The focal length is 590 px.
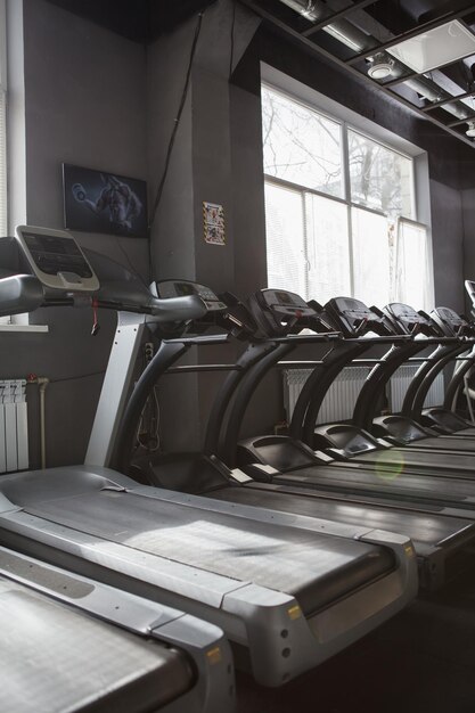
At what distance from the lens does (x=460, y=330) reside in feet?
17.9

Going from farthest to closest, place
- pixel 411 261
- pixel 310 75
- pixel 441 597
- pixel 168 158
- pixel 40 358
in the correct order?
pixel 411 261, pixel 310 75, pixel 168 158, pixel 40 358, pixel 441 597

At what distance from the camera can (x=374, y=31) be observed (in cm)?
468

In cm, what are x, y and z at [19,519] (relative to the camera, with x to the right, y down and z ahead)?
(-85, 64, 231)

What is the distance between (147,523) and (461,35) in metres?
4.40

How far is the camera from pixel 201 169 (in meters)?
4.40

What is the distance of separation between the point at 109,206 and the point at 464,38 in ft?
10.00

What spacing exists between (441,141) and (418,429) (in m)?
4.63

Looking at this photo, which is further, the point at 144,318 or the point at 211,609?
the point at 144,318

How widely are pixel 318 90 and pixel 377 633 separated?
540 cm

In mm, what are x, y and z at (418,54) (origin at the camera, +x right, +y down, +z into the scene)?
(1483, -2476, 4828)

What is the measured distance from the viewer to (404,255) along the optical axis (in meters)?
7.29

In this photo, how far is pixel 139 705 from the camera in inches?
44.9

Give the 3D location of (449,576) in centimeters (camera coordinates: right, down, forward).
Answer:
(87, 91, 243)

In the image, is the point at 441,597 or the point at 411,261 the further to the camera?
the point at 411,261

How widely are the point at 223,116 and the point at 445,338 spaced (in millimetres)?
2538

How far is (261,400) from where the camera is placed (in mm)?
5066

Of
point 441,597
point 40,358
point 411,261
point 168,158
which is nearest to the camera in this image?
point 441,597

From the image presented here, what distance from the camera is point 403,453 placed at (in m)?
4.48

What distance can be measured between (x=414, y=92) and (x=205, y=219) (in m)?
3.80

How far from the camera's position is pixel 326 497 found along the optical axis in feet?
10.4

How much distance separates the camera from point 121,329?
3139 mm

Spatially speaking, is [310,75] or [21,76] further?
[310,75]
